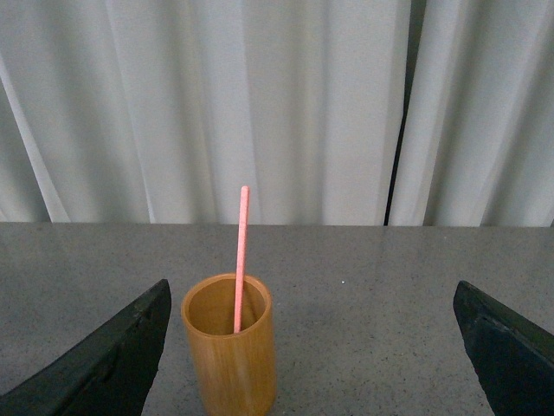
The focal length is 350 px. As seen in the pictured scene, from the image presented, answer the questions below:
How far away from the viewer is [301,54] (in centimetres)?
53.3

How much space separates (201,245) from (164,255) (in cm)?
6.3

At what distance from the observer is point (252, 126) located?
1.825ft

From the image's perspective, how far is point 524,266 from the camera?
544 millimetres

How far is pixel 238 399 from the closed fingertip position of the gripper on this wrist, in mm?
255

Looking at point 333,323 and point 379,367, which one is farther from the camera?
point 333,323

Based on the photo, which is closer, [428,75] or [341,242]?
[428,75]

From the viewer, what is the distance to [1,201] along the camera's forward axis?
0.67m

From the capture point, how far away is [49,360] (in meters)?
0.41

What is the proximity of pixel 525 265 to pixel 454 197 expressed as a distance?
16.2 centimetres

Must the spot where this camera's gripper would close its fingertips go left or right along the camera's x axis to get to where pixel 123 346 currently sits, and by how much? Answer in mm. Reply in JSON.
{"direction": "left", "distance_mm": 41}

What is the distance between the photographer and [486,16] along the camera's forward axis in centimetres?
50.5

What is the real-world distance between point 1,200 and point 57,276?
258mm

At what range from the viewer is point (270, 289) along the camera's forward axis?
506 mm

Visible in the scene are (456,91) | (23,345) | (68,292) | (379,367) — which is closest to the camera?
(379,367)

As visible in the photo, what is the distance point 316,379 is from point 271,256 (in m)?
0.23

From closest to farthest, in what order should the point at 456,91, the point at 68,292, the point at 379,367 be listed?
1. the point at 379,367
2. the point at 68,292
3. the point at 456,91

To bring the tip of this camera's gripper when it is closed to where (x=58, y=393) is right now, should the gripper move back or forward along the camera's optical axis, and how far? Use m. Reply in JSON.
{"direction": "back", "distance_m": 0.041}

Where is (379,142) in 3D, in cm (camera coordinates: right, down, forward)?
(16.9, -11.6, 57.0)

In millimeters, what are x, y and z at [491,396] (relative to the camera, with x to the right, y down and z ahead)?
(53, 46, 85)

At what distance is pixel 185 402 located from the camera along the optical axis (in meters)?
0.36

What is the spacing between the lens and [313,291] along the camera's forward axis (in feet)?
1.64

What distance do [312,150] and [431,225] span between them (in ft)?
0.95

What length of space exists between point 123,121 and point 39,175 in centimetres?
18.4

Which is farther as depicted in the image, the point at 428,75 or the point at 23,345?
the point at 428,75

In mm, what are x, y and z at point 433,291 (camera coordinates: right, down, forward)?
(225, 114, 496)

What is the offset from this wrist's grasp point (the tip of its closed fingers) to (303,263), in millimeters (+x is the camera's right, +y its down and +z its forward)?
(34, 59, 458)
